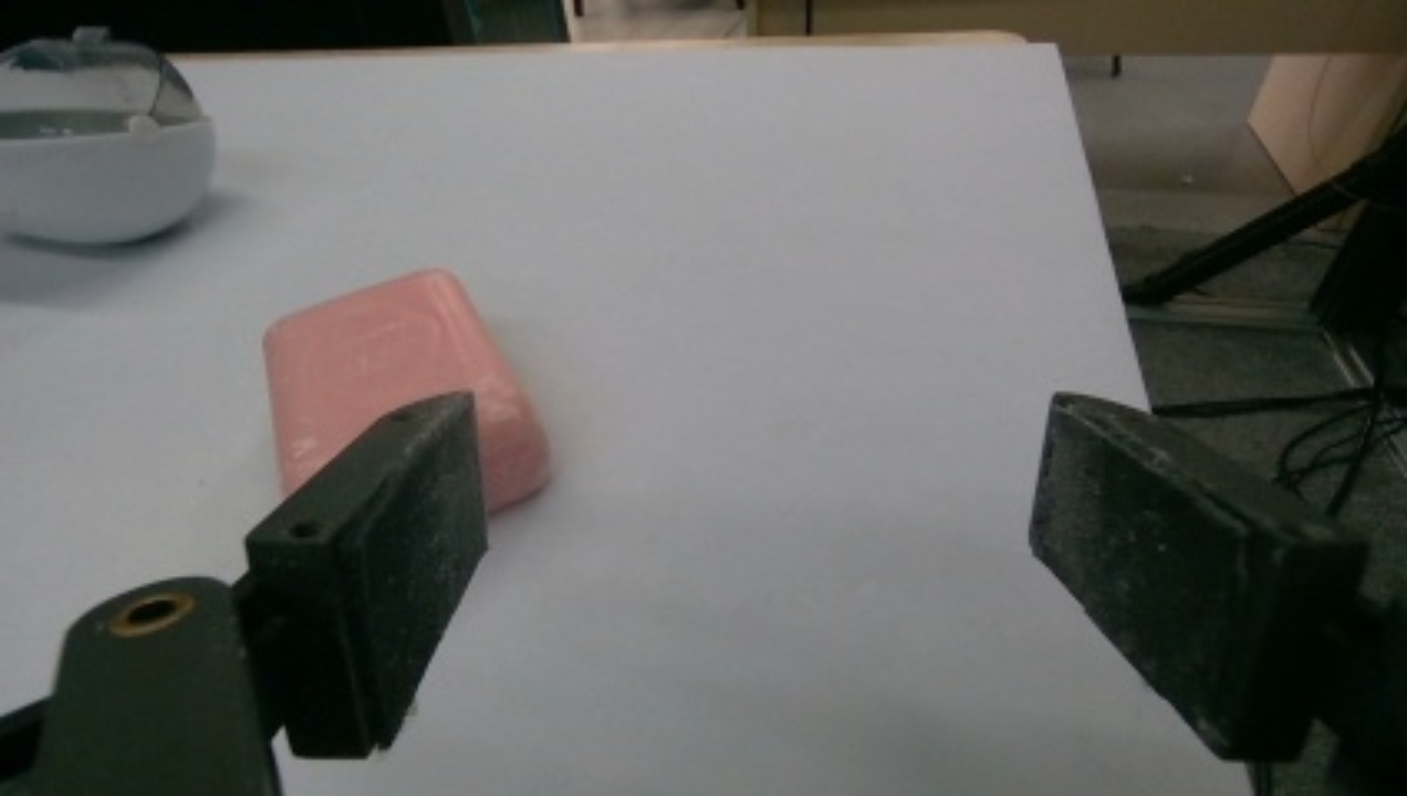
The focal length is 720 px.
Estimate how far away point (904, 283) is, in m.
0.212
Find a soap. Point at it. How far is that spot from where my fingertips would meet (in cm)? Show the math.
Where the fingertips would meet: at (759, 439), depth ≈ 11.2 cm
Soap: at (389, 346), depth ≈ 16.9 cm
Forward = object depth - fingertip depth = 16.9 - 11.2 = 5.7 cm
Right of the fingertips ≈ -8.2 cm
Down from the fingertips ≈ -1.8 cm
Distance = √(forward² + right² + down²) = √(5.7² + (-8.2)² + (-1.8)²) = 10.1 cm
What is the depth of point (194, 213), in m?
0.321
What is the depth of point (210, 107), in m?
0.450
